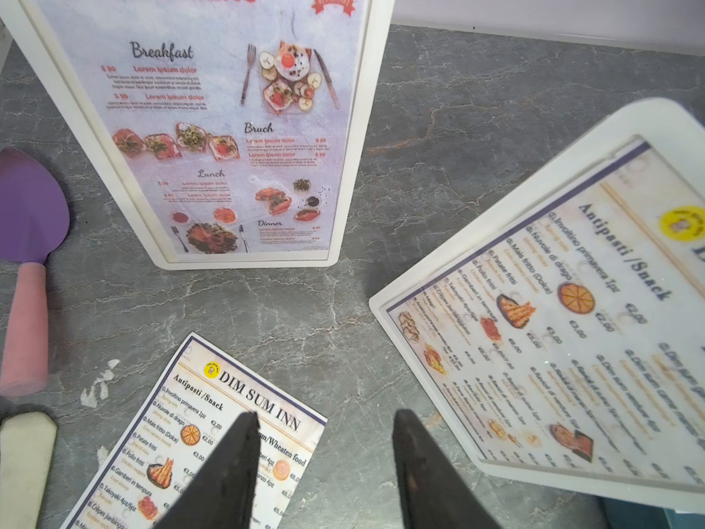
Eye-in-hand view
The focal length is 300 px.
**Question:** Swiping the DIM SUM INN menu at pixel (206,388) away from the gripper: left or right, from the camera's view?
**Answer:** Left.

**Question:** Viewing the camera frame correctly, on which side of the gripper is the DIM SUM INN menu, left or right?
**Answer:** Left.

